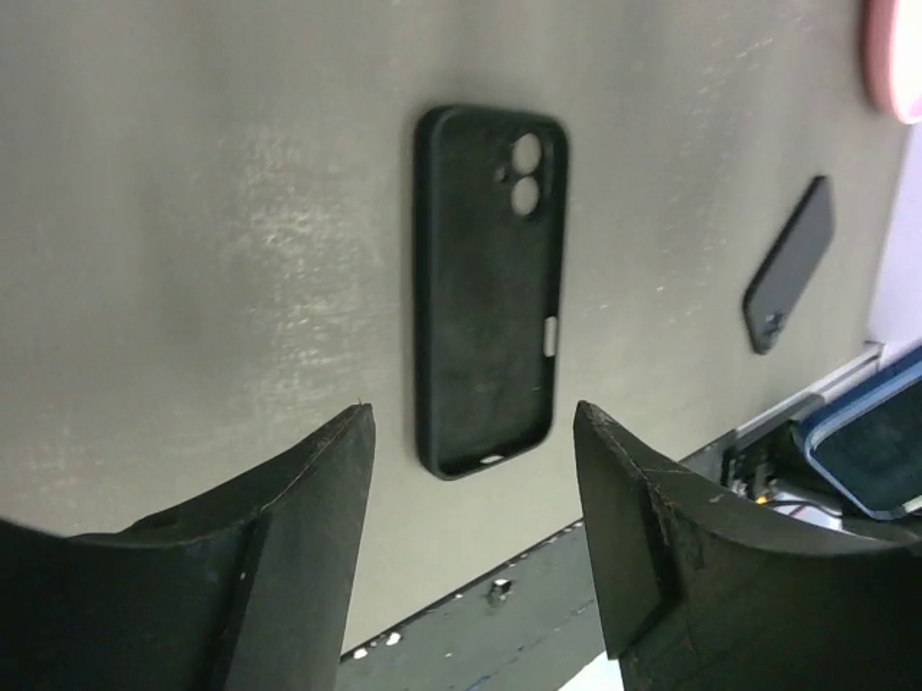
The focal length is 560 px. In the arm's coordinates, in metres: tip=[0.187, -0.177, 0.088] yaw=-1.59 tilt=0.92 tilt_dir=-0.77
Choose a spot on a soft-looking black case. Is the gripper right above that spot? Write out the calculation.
Soft-looking black case: at (487, 262)
Going straight down, the gripper lands at: (335, 361)
Offset right in the picture ≈ 0.070 m
Offset up in the picture ≈ 0.031 m
Picture right, in the arm's axes = (cos(yaw), sin(yaw)) = (cos(-1.59), sin(-1.59)) = (-0.019, -1.000)
Picture up, in the arm's axes = (-sin(yaw), cos(yaw)) = (1.000, -0.019)
Move = offset right × picture right + offset up × picture up = 0.070 × (-0.019, -1.000) + 0.031 × (1.000, -0.019) = (0.030, -0.071) m
Target = tip + move = (0.187, -0.177) + (0.030, -0.071) = (0.217, -0.248) m
Distance to move = √(0.030² + (-0.071)²) = 0.077 m
Lined up (within 0.02 m)? 0.077 ≥ 0.02, so no
